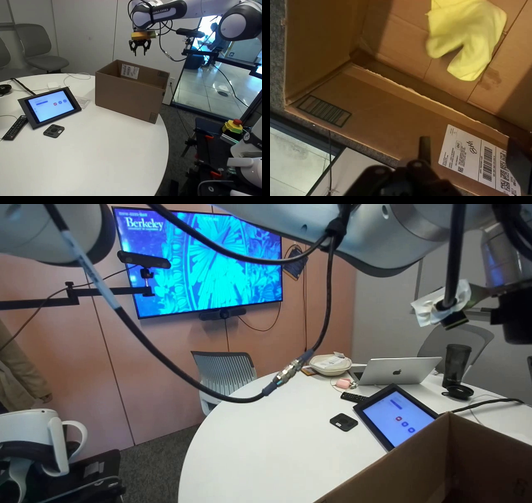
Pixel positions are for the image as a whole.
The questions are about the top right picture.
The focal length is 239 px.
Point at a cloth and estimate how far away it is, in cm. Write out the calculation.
Location: (473, 28)
Edges: (428, 21), (494, 48)
Span in pixels = √((494 − 428)² + (48 − 21)²) = 71 px
Physical span ≈ 14.4 cm
Depth = focal length × physical span ÷ span in pixels = 239 × 14.4 ÷ 71 = 48.5 cm
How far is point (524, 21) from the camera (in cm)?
46.2
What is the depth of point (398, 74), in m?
0.56
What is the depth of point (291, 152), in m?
1.91
